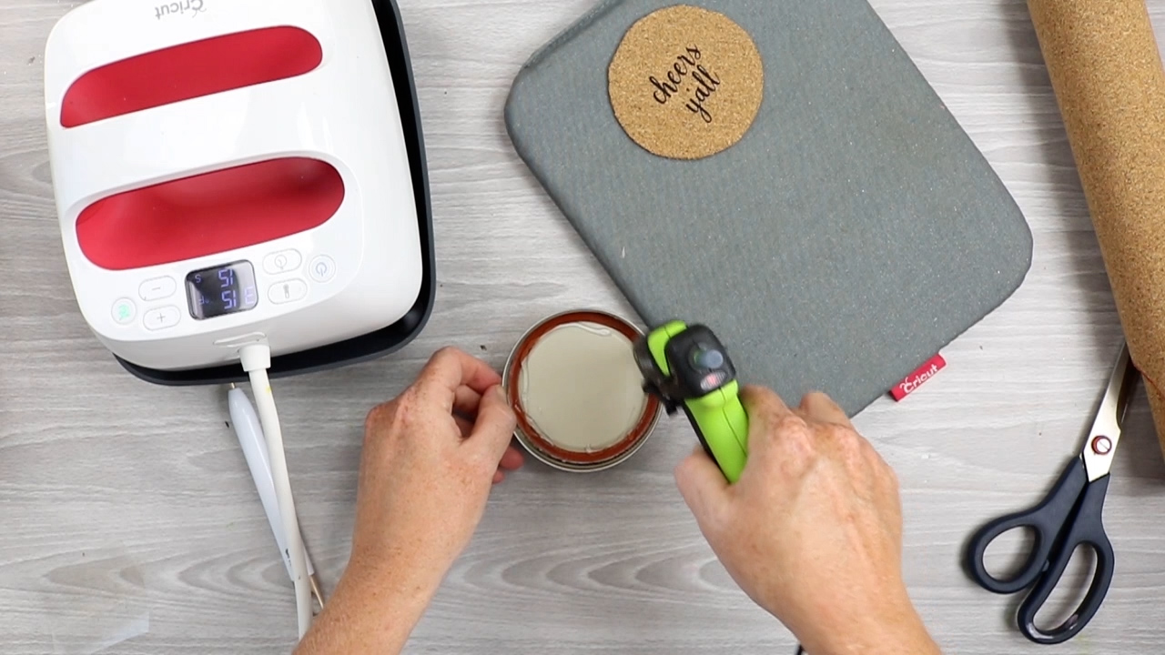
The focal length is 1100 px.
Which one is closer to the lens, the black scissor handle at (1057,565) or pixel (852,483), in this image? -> pixel (852,483)
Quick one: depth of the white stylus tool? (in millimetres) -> 667
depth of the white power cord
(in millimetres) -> 620
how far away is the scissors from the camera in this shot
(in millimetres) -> 686
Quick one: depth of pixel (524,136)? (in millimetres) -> 681
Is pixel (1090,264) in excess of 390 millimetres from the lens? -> Yes.
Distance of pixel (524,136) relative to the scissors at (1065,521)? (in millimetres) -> 413
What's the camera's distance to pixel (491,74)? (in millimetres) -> 697
